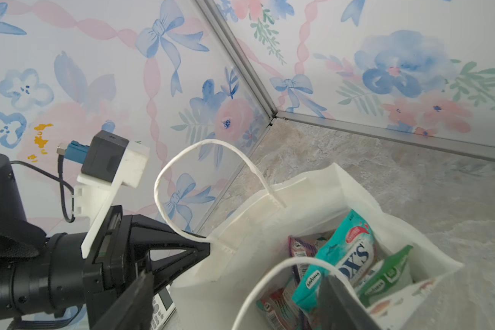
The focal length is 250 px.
Relative to my fingertips, how far to the side is the teal snack at column 347, row 250?
1) right: 13.5cm
2) left: 13.5cm
1)
Is the green packet at column 388, row 277 leftward or rightward of the gripper?
1) right
2) left
1)
how far ahead of the gripper tips is the teal snack at column 347, row 250 along its axis
1) 8.2cm
2) 17.0cm
2)
What distance along the pointing axis separates the jaws from the green packet at column 388, row 277?
1) 10.9cm
2) 5.1cm
1)
